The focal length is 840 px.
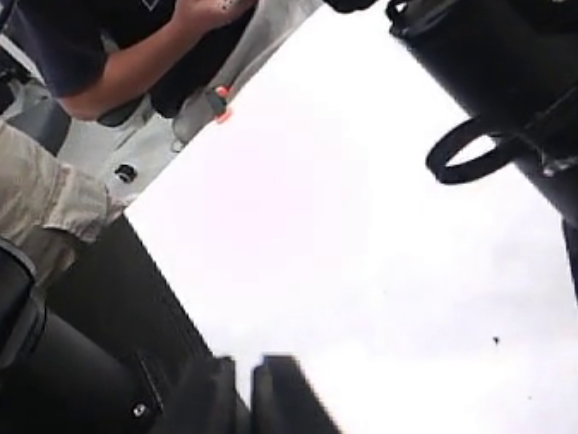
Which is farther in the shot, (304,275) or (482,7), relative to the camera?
(304,275)

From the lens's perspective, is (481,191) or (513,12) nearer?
(513,12)

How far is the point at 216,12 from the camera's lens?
1099mm

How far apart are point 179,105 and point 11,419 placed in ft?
2.810

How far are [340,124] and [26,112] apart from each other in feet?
7.445

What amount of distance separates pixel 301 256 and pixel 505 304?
16.4 centimetres

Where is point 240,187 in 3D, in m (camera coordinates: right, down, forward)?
(-0.037, -0.023, 0.653)

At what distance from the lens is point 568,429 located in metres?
0.351

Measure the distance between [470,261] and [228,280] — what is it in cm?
19.4

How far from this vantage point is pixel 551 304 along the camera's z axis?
395 millimetres

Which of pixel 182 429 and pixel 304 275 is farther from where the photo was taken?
pixel 304 275

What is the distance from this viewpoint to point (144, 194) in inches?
30.06

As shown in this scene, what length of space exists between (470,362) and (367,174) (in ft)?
0.597

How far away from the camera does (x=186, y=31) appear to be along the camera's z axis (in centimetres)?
113.0

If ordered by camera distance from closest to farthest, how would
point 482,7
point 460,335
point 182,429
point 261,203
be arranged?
point 182,429
point 482,7
point 460,335
point 261,203

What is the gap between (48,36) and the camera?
1132 millimetres

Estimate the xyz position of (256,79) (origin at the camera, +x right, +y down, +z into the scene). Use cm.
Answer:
(-3.0, -12.5, 76.3)

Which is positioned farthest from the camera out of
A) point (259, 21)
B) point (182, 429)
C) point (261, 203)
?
point (259, 21)

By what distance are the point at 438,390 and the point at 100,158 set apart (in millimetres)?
2885

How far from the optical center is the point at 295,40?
75.8 cm

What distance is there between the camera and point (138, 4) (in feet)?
3.850

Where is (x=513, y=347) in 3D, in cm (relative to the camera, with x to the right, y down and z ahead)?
(10.2, 5.9, 39.5)

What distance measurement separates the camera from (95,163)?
3166 mm
